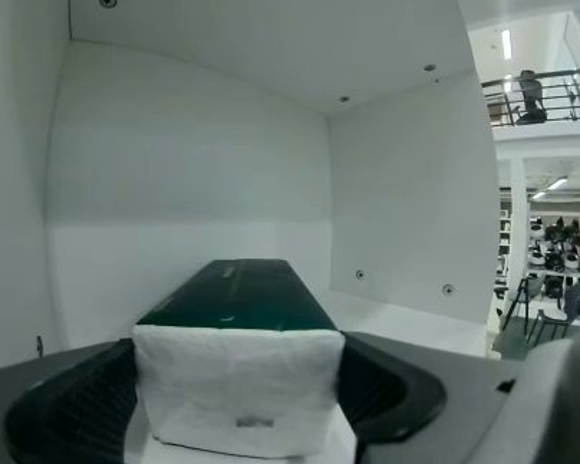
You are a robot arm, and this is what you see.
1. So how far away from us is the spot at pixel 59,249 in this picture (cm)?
Around 11.1 cm.
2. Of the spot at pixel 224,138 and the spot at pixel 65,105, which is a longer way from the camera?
My answer is the spot at pixel 224,138.
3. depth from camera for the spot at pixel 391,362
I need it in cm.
About 7.7 cm from the camera.
